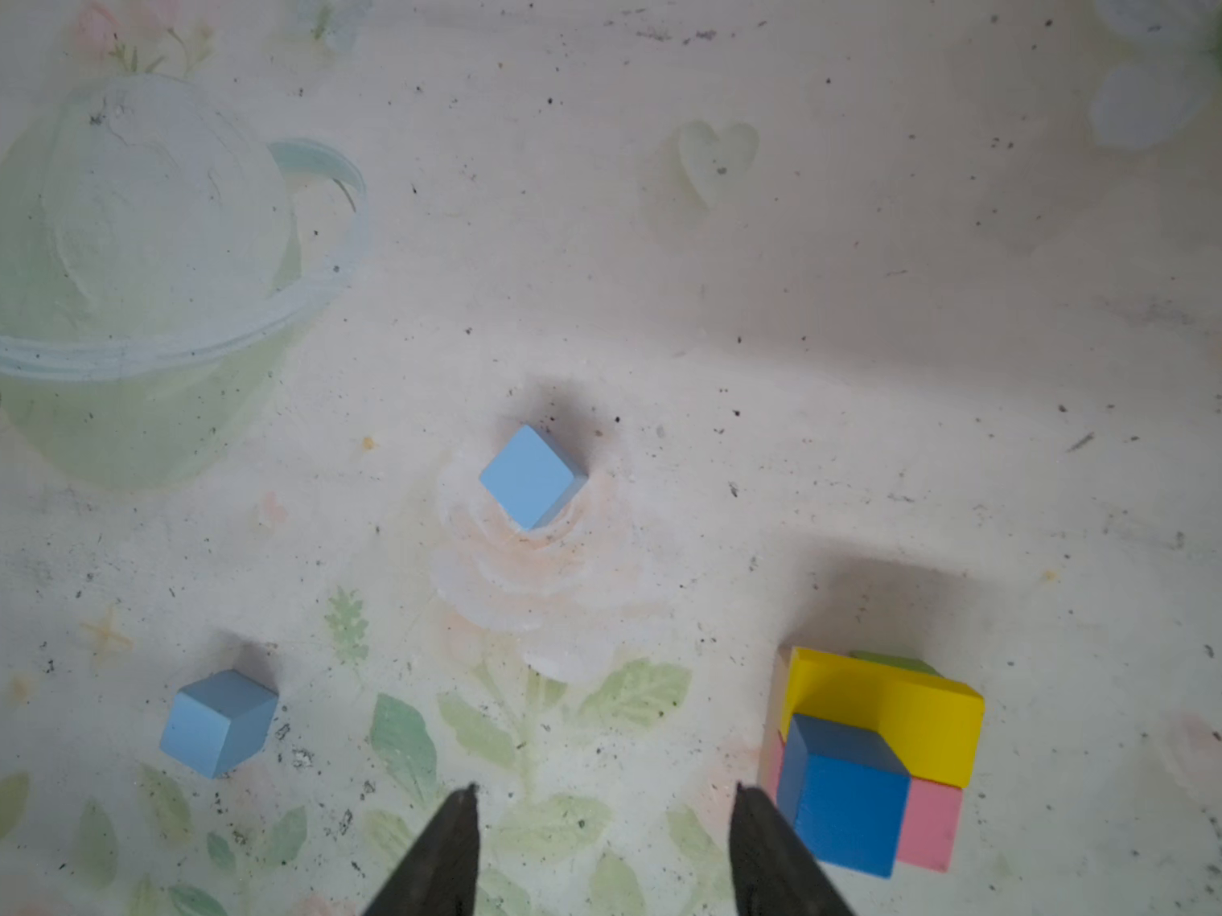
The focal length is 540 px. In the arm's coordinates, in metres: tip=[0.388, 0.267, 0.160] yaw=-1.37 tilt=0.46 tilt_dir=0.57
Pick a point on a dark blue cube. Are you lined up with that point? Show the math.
Dark blue cube: pixel (841, 794)
Where the gripper would land: (659, 615)
Gap right in the image ≈ 0.057 m
Gap up in the image ≈ -0.030 m
Image right, in the arm's axes = (cos(yaw), sin(yaw)) = (cos(-1.37), sin(-1.37)) = (0.199, -0.980)
Image up, in the arm's axes = (-sin(yaw), cos(yaw)) = (0.980, 0.199)
Move = gap right * image right + gap up * image up = 0.057 * (0.199, -0.980) + (-0.030) * (0.980, 0.199) = (-0.018, -0.062) m
New position = tip + move = (0.388, 0.267) + (-0.018, -0.062) = (0.370, 0.205) m
Length of the move = sqrt((-0.018)^2 + (-0.062)^2) = 0.065 m
Lined up (within 0.02 m)? 0.065 >= 0.02, so no
